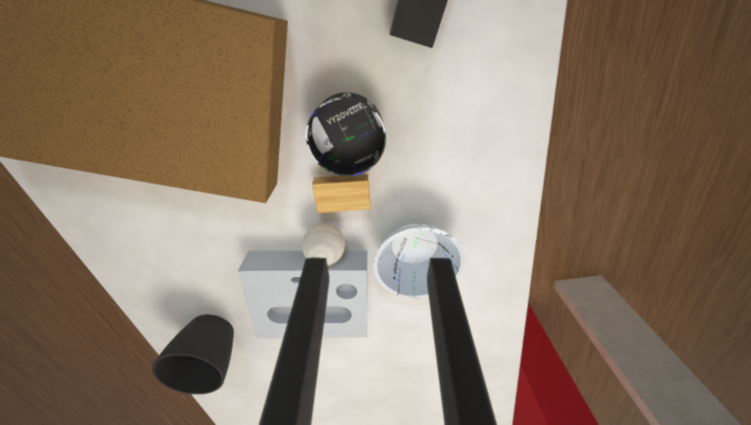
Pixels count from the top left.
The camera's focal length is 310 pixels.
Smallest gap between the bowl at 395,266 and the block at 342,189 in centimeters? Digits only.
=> 3.1
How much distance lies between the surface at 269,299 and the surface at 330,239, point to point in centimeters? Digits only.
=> 10.8
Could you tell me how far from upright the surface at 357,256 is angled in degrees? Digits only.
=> 0
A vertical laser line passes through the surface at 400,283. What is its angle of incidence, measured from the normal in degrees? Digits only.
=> 65
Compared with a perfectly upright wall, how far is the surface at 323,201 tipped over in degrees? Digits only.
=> 90
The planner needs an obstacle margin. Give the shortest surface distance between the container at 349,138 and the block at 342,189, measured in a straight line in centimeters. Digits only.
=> 1.1
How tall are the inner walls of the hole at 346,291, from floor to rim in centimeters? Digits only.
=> 1.0
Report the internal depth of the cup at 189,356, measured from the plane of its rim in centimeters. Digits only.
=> 6.0
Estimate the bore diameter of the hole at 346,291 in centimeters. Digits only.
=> 2.3
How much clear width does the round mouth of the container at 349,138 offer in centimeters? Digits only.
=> 6.3
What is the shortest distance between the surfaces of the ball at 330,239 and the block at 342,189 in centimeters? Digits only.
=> 1.2
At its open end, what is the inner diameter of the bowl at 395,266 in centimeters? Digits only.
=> 8.3
